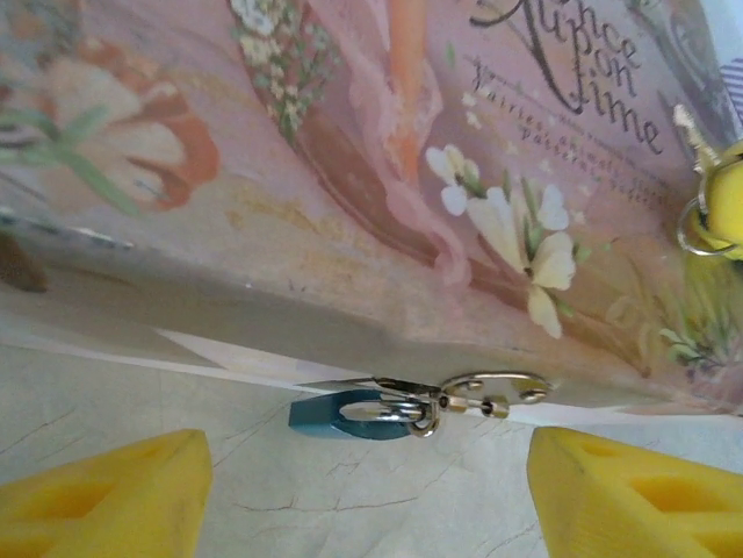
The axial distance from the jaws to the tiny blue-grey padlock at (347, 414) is 8 mm.
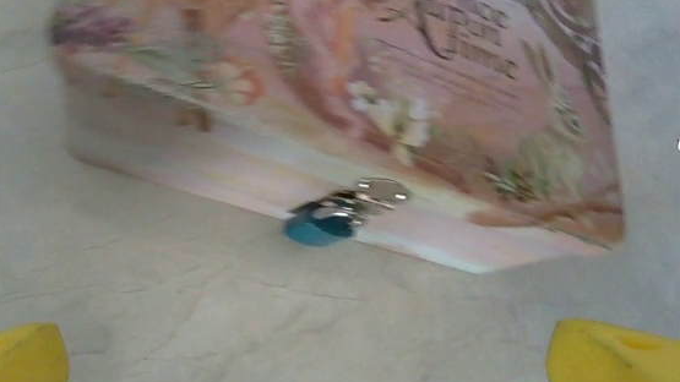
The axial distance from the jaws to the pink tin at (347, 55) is 113 mm.
